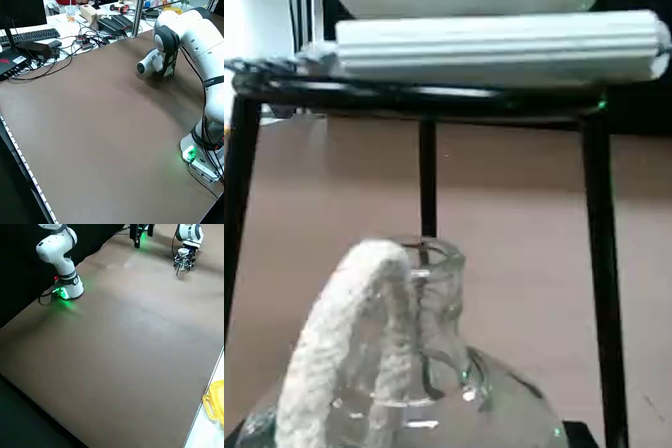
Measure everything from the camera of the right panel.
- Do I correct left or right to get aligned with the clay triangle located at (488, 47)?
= right
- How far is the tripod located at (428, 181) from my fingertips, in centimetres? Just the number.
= 9.6
